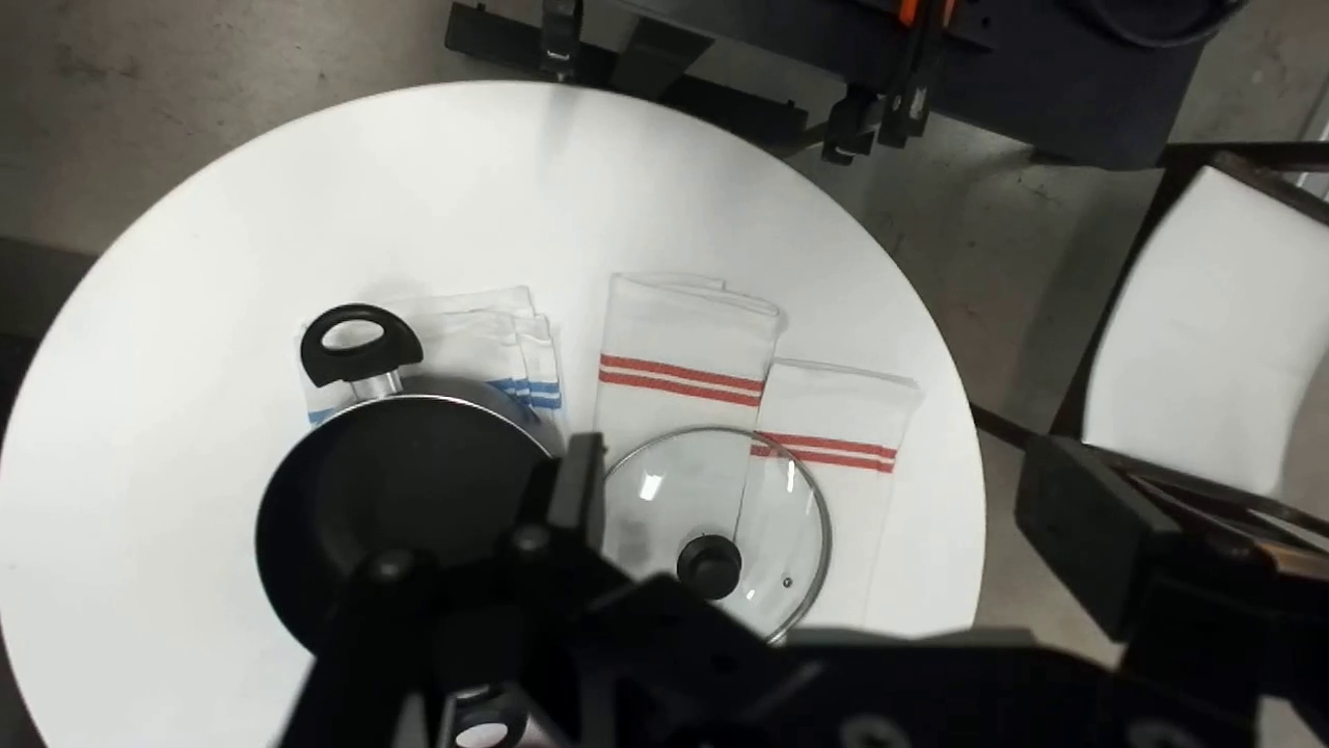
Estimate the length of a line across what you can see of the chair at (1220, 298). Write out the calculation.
Actual size ≈ 48.5 cm
Edge pixels: (1161, 468), (1275, 143)
Size in pixels = sqrt((1275 - 1161)^2 + (468 - 143)^2) = 344 px
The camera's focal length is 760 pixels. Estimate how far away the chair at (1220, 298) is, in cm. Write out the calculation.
Depth = focal length * actual size / size in pixels = 760 * 48.5 / 344 = 107.2 cm
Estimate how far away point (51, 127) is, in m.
1.304
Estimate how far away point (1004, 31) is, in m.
0.471
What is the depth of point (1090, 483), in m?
0.137
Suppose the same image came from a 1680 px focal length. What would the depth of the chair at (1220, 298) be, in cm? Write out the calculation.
Depth = focal length * actual size / size in pixels = 1680 * 48.5 / 344 = 236.9 cm
